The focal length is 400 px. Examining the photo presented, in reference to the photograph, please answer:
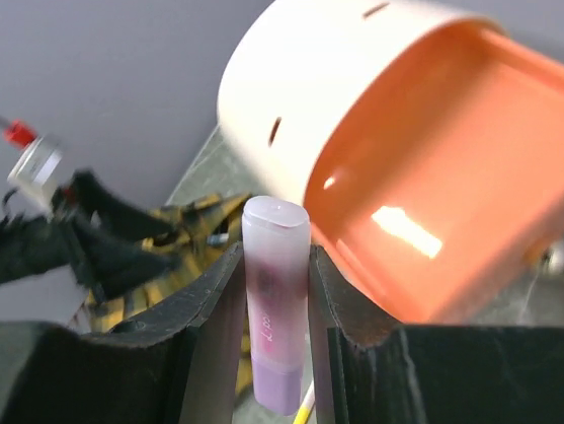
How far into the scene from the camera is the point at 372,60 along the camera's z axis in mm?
259

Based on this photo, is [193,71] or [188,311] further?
[193,71]

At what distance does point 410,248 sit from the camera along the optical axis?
0.28 metres

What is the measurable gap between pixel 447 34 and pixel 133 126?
581mm

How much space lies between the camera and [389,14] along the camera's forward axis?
10.94 inches

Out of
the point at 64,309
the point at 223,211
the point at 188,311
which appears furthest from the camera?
the point at 64,309

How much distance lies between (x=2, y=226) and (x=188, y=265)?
0.25 meters

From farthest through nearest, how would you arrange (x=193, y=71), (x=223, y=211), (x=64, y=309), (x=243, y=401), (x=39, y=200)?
1. (x=64, y=309)
2. (x=193, y=71)
3. (x=223, y=211)
4. (x=243, y=401)
5. (x=39, y=200)

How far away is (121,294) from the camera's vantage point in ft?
1.32

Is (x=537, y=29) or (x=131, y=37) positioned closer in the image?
(x=537, y=29)

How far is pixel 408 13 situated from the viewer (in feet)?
0.89

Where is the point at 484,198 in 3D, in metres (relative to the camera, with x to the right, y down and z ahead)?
(0.136, -0.009, 0.263)

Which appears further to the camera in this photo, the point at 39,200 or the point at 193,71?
the point at 193,71

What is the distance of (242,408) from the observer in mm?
525

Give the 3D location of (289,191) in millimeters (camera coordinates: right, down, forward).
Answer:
(5, -16, 302)

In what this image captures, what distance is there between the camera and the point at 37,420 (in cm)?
3.4

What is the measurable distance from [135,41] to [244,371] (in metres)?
0.54

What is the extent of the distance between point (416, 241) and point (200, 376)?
233 millimetres

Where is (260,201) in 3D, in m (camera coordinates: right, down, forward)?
(-0.007, -0.004, 0.136)

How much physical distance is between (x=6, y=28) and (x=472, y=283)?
662 mm

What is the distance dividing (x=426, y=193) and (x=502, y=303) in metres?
0.19

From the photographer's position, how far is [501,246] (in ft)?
0.68

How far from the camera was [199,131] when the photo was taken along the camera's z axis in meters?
0.80
